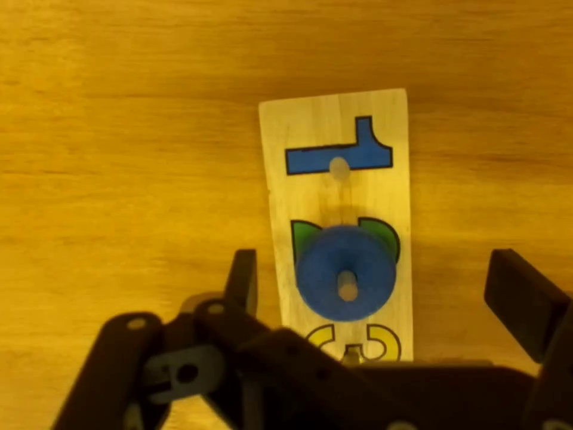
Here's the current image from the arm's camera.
is the spot at (45, 150) closer than 11 cm to the camera
Nope.
What's the range from the camera to the spot at (388, 19)? Use a full sentence.
The picture puts the spot at (388, 19) at a depth of 15.8 cm.
Report the depth value at the spot at (298, 278). Use a full sentence.
From the lens, the spot at (298, 278) is about 17.2 cm away.
farther from camera: the spot at (199, 325) or the spot at (190, 140)? Use a full sentence.
Comparing how far the spot at (199, 325) and the spot at (190, 140) are from the camera, the farther is the spot at (190, 140).
